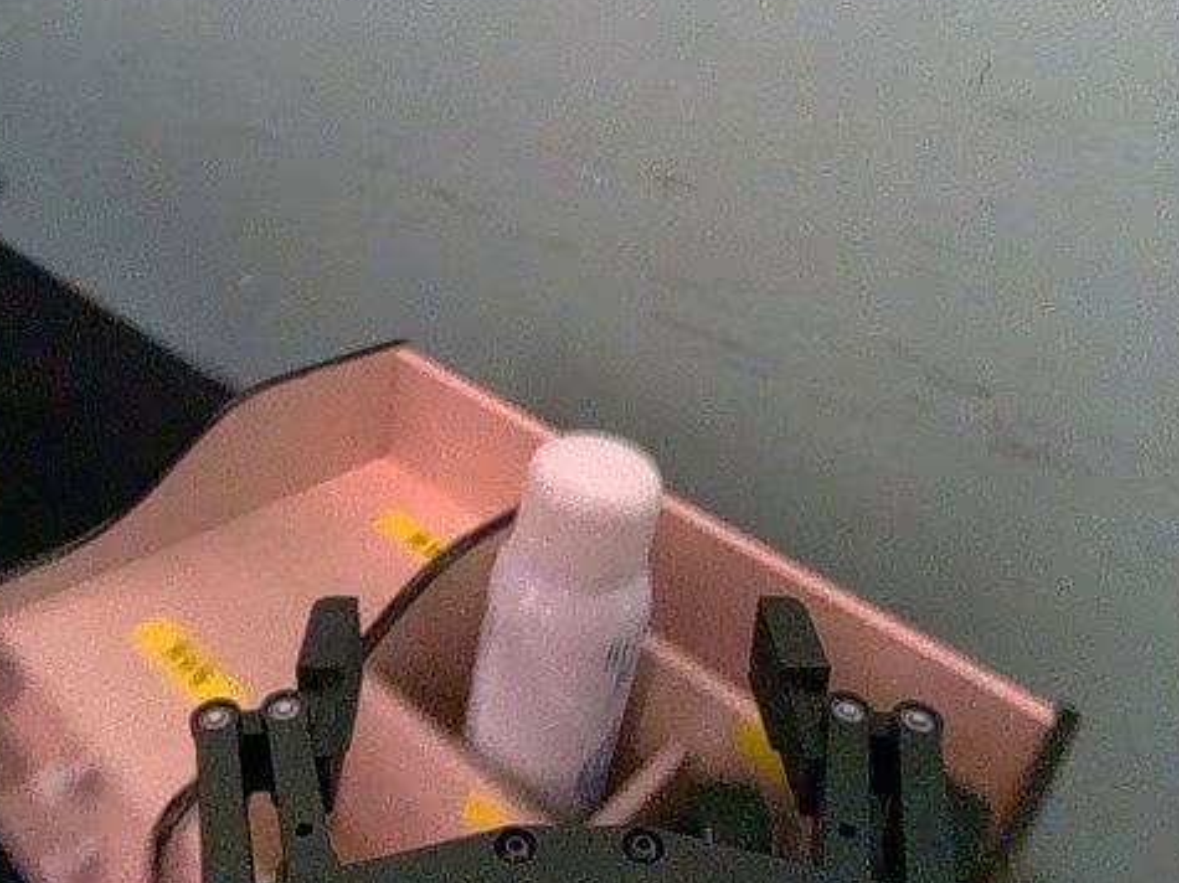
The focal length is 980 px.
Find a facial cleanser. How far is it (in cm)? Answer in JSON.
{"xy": [564, 613], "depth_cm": 24.5}
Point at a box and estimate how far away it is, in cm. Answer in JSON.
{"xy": [222, 594], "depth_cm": 34.0}
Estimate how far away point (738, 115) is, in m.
0.377
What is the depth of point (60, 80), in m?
0.683
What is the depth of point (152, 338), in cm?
68.2
